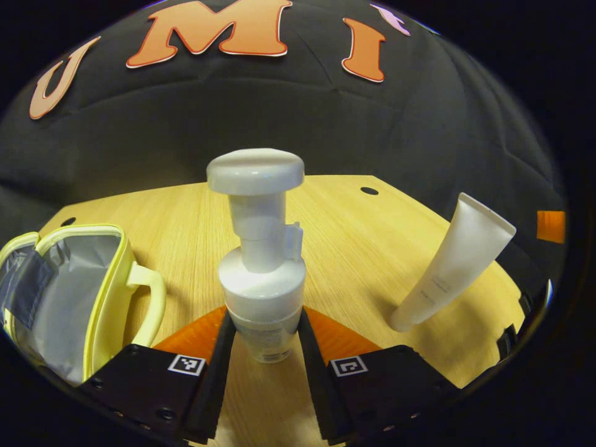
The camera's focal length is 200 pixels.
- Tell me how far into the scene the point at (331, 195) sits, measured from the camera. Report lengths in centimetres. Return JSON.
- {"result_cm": 51.1}
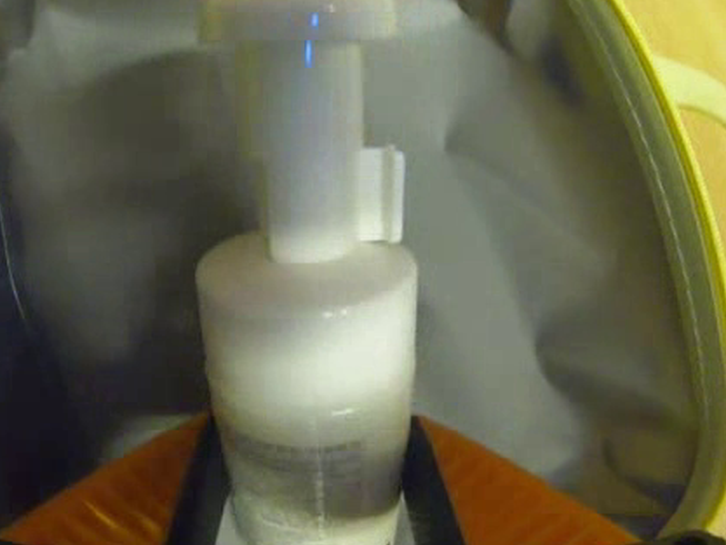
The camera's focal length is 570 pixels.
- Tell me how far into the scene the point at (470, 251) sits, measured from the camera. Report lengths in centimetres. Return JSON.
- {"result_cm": 20.2}
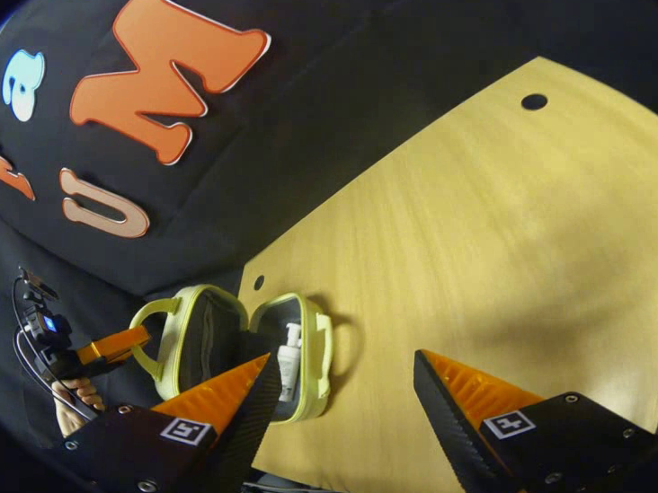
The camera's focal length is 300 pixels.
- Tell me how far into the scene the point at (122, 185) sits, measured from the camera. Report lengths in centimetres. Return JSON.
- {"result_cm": 54.1}
